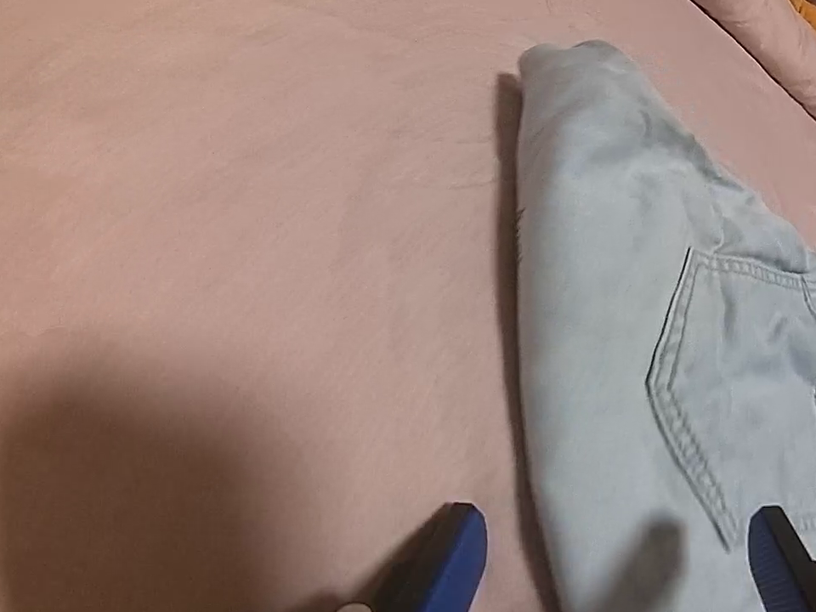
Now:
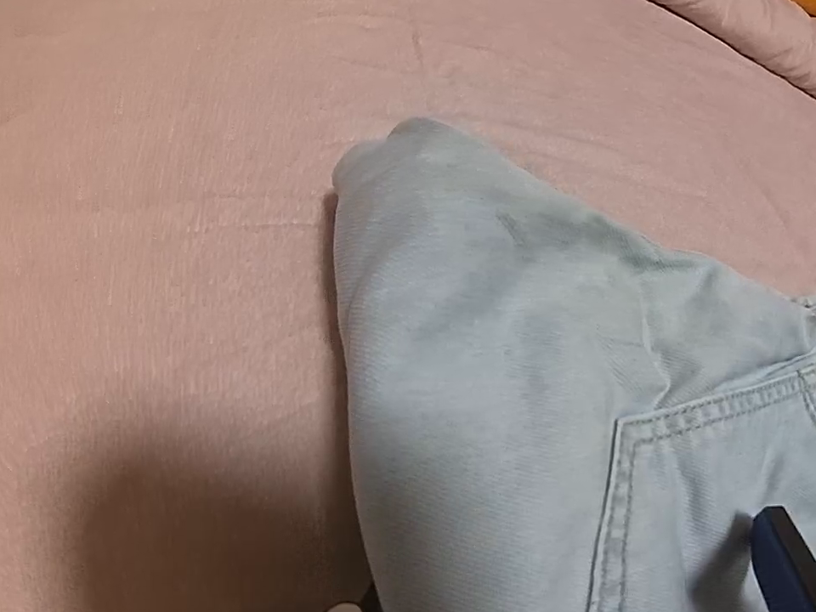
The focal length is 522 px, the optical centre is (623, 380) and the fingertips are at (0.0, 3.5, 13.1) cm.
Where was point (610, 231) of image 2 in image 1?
[696, 146]
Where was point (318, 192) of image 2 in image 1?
[493, 69]
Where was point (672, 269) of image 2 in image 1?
[727, 186]
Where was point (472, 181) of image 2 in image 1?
[631, 87]
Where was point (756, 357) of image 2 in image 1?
[776, 254]
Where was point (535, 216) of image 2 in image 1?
[659, 120]
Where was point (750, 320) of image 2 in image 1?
[773, 226]
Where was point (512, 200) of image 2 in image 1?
[651, 106]
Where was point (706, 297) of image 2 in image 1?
[747, 208]
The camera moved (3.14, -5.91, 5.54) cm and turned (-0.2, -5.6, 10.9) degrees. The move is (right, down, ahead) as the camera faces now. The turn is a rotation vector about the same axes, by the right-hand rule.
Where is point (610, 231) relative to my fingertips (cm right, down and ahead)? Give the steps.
Match in image 1: (696, 146)
Lens distortion: too large to triangulate
Depth ≈ 13.1 cm
Right of the camera = (x − centre x) × depth / focal length = (610 − 623) × 13.1 / 522 = -0.3 cm
Down from the camera = (y − centre y) × depth / focal length = (231 − 380) × 13.1 / 522 = -3.7 cm
From the fingertips = (right, down, depth) − fingertips = (-0.3, -3.7, 13.1) − (0.0, 3.5, 13.1) = (-0.3, -7.2, 0.0) cm
Would the fingertips close on that exact spot? no
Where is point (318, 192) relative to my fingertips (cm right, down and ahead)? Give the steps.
Match in image 1: (493, 69)
Lens distortion: too large to triangulate
Depth ≈ 12.5 cm
Right of the camera ≈ -8.8 cm
Down from the camera ≈ -5.4 cm
From the fingertips = (right, down, depth) − fingertips = (-8.8, -5.4, 12.5) − (0.0, 3.5, 13.1) = (-8.8, -8.9, -0.6) cm
Would the fingertips close on that exact spot? no
